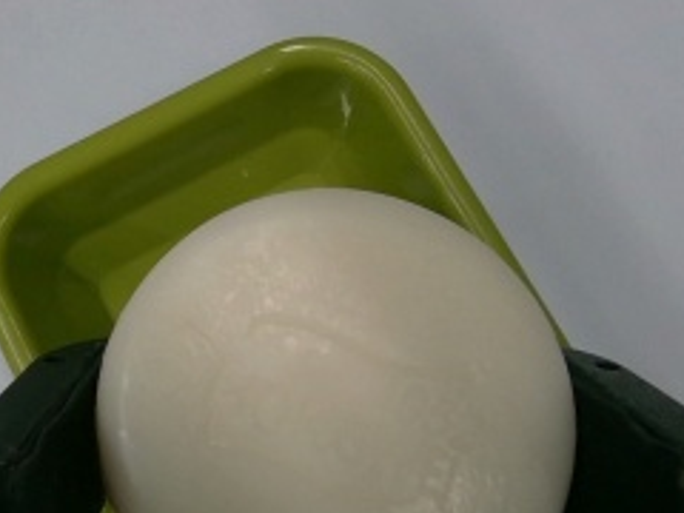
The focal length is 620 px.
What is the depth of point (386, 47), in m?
0.161
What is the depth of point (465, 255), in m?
0.074
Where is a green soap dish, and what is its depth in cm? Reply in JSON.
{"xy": [306, 118], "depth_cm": 13.4}
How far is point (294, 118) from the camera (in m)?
0.133
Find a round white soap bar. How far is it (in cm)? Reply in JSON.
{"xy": [337, 411], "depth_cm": 6.6}
